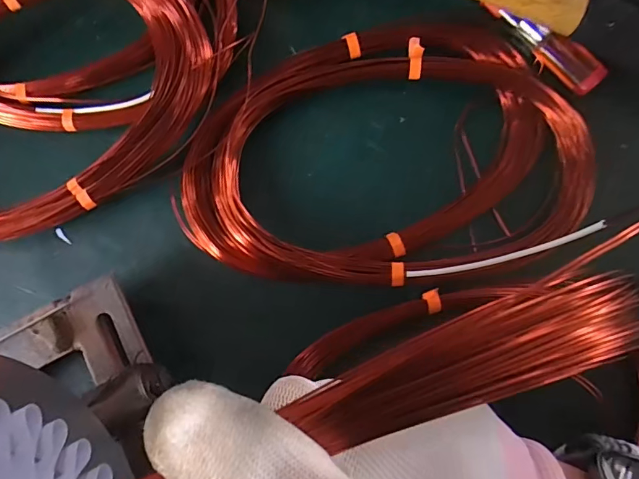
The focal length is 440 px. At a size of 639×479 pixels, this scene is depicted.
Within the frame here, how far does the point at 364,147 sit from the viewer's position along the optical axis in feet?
0.870

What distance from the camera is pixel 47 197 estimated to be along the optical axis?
25.9 cm

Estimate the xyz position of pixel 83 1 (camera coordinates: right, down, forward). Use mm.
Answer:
(-152, -154, 281)

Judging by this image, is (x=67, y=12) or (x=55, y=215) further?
(x=67, y=12)

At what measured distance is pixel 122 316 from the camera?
0.226 meters

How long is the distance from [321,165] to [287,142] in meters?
0.025

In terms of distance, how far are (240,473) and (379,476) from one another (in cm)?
4.7

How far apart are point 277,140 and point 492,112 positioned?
4.99 inches

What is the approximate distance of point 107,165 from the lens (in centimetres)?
25.8

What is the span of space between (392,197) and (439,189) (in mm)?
28

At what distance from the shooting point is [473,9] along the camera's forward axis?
0.271 metres

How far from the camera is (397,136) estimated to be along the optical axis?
0.864ft

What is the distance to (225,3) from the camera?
0.868 ft

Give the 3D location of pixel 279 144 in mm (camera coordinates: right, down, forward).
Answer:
(-24, -58, 263)

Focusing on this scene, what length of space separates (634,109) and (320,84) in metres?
0.187

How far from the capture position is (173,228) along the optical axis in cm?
26.2

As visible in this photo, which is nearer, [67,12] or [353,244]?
[353,244]

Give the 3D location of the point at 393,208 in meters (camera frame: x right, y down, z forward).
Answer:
(0.044, -0.018, 0.257)

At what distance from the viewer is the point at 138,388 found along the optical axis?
19.7 cm

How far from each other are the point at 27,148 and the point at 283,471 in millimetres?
276
